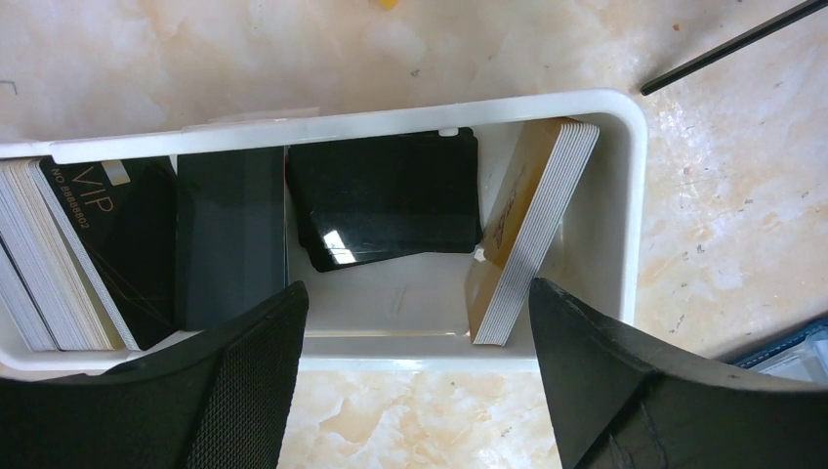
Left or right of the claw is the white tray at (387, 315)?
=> Left
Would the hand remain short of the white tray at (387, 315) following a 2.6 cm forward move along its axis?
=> No
